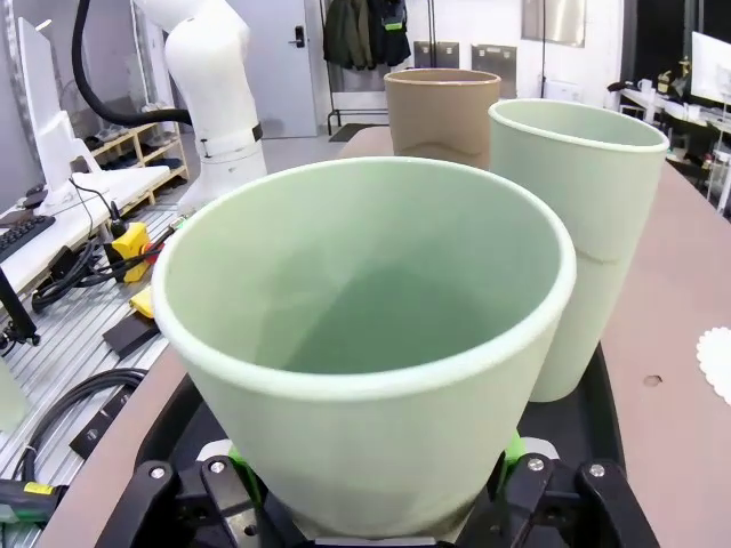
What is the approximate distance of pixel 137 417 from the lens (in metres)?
0.234

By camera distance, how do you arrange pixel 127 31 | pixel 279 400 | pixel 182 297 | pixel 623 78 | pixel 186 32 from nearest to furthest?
pixel 279 400, pixel 182 297, pixel 186 32, pixel 127 31, pixel 623 78

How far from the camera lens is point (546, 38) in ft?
9.851

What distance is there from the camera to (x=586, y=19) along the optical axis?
9.185 feet

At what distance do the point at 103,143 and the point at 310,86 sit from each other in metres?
1.995

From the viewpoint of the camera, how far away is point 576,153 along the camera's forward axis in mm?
132

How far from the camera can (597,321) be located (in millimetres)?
187

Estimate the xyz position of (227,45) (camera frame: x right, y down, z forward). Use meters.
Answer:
(-0.198, -0.344, 0.489)

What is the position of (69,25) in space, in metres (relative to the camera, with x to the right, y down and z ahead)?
(-2.073, -1.825, 1.875)

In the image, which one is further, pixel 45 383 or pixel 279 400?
pixel 45 383

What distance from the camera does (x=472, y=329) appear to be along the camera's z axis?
115mm

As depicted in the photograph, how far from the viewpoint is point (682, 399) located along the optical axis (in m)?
0.213

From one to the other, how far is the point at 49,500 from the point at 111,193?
0.771 metres

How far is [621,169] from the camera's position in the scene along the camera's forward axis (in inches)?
5.12

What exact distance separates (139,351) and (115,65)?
3124 mm

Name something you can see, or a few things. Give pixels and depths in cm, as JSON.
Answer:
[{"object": "cup", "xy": [366, 331], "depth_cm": 13.4}]

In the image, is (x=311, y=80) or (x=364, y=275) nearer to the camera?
(x=364, y=275)

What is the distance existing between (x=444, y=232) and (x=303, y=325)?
0.051 metres
